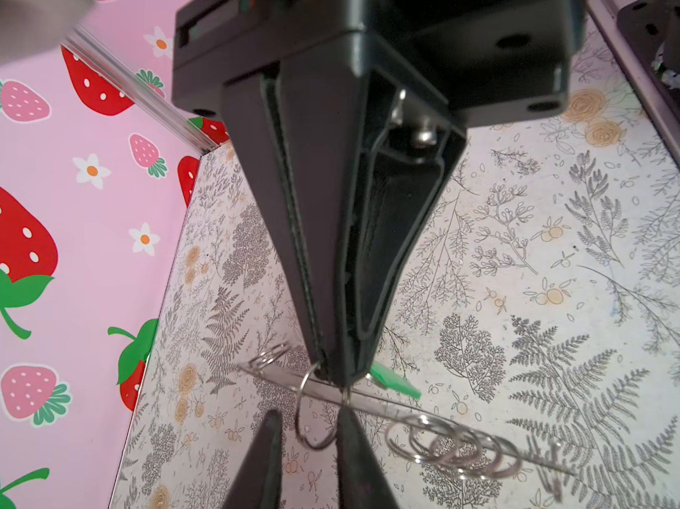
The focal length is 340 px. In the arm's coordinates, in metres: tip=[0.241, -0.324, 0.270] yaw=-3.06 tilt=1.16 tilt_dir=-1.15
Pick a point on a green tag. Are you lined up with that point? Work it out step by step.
Green tag: at (400, 382)
Going straight down, the gripper lands at: (502, 451)
Offset right in the image ≈ -0.072 m
Offset up in the image ≈ 0.054 m
Image right, in the arm's axes = (cos(yaw), sin(yaw)) = (cos(-3.06), sin(-3.06)) = (-0.997, -0.082)
Image up, in the arm's axes = (-sin(yaw), cos(yaw)) = (0.082, -0.997)
Move = offset right × image right + offset up × image up = -0.072 × (-0.997, -0.082) + 0.054 × (0.082, -0.997) = (0.076, -0.048) m
New position = tip + move = (0.241, -0.324) + (0.076, -0.048) = (0.317, -0.372) m
Distance to move = √(0.076² + (-0.048)²) = 0.090 m
Lined up (within 0.02 m)? 0.090 ≥ 0.02, so no
